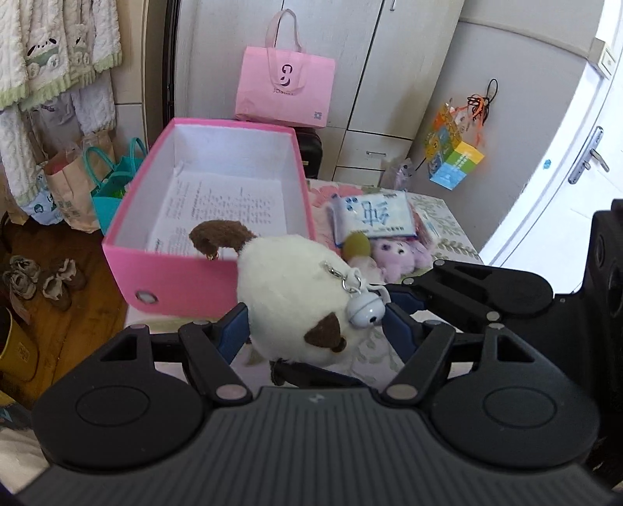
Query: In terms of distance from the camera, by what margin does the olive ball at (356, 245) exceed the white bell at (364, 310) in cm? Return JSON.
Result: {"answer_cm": 26.7}
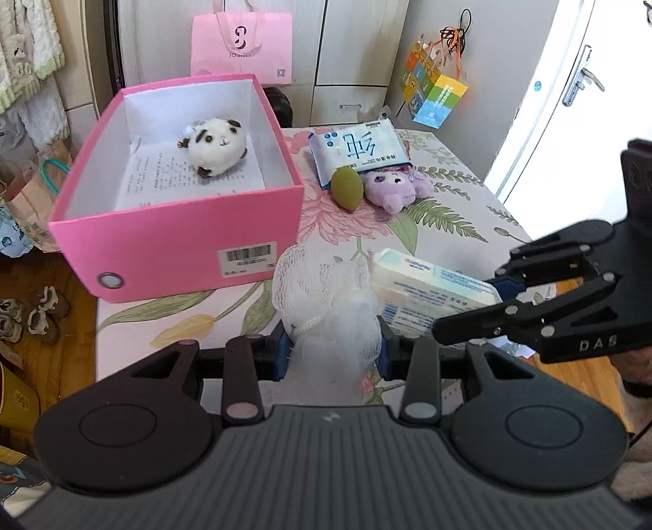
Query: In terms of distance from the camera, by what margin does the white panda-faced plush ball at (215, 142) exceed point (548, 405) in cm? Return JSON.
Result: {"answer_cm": 27.2}
